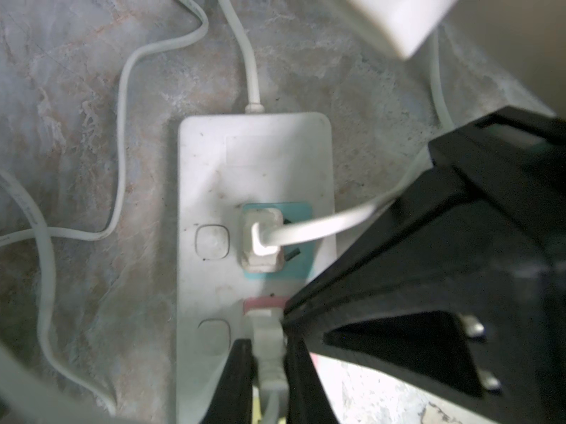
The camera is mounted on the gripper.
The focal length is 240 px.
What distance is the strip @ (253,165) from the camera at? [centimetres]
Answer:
about 12 centimetres
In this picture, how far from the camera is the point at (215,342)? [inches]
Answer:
about 4 inches
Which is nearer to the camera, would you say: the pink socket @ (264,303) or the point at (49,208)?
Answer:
the pink socket @ (264,303)
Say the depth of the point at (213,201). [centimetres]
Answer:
about 12 centimetres
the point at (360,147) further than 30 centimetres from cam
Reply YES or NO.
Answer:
NO
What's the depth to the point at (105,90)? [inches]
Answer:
about 6 inches
